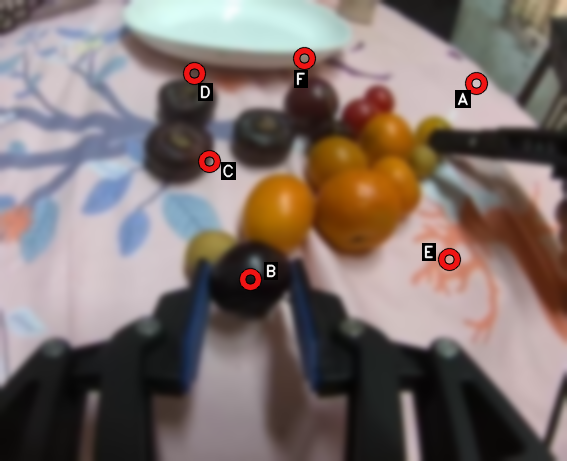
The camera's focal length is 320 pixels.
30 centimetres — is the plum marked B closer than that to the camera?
yes

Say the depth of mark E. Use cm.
19 centimetres

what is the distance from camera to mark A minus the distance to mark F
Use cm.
14 centimetres

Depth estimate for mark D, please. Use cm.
25 centimetres

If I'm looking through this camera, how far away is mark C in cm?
18 centimetres

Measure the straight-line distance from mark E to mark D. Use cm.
25 centimetres

